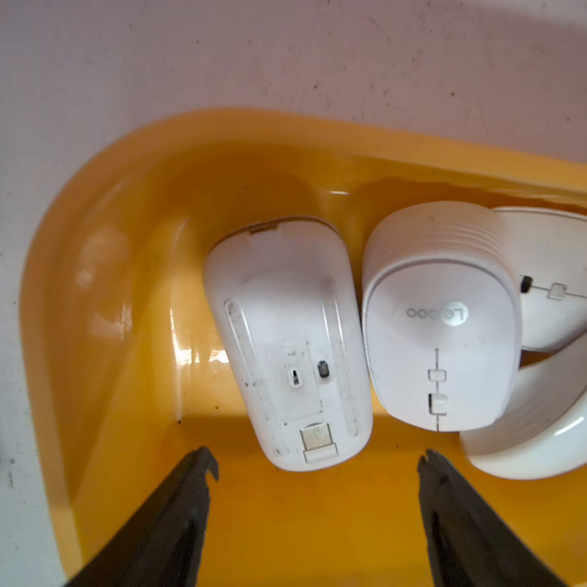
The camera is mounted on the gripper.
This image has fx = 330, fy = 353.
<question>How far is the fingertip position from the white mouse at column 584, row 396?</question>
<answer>The distance from the fingertips to the white mouse at column 584, row 396 is 12 cm.</answer>
